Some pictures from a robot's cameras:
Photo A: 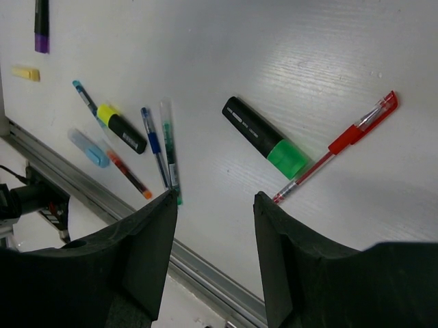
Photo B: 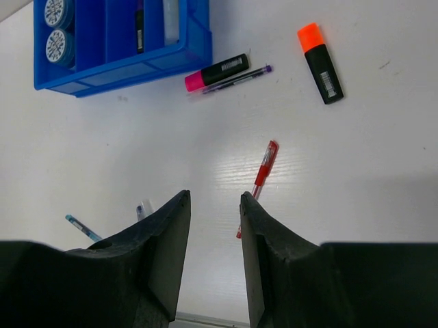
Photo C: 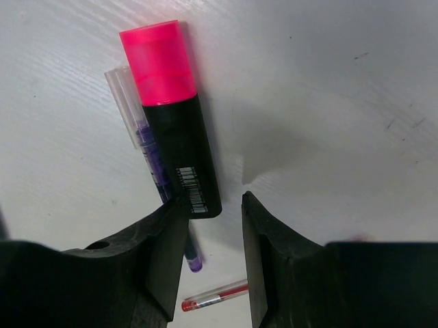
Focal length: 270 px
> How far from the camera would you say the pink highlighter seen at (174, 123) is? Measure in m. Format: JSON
{"value_m": 0.126}
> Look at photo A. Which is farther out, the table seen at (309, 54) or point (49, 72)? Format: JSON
{"value": "point (49, 72)"}
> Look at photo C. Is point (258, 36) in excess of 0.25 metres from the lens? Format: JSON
{"value": false}
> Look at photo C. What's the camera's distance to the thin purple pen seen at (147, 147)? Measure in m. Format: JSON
{"value_m": 0.144}
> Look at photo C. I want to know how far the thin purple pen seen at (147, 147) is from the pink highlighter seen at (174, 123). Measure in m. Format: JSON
{"value_m": 0.028}
